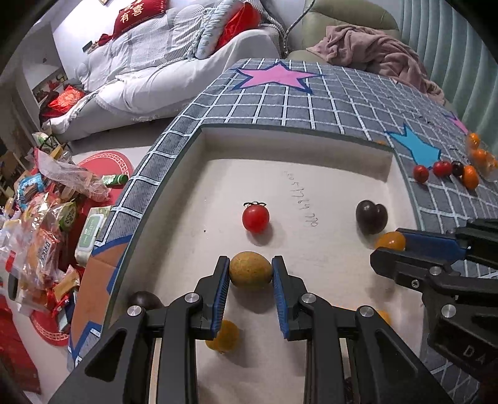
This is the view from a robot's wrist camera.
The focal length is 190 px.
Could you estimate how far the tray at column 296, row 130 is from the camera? The depth is 17 cm.
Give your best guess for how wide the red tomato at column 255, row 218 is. That'd be about 2 cm.
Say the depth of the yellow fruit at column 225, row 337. The yellow fruit at column 225, row 337 sits about 9 cm away.
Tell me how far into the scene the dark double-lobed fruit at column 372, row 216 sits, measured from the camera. Estimated at 12 cm.
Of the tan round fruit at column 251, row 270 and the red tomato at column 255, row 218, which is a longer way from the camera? The red tomato is further.
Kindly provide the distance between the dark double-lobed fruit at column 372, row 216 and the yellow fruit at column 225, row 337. roughly 13 cm
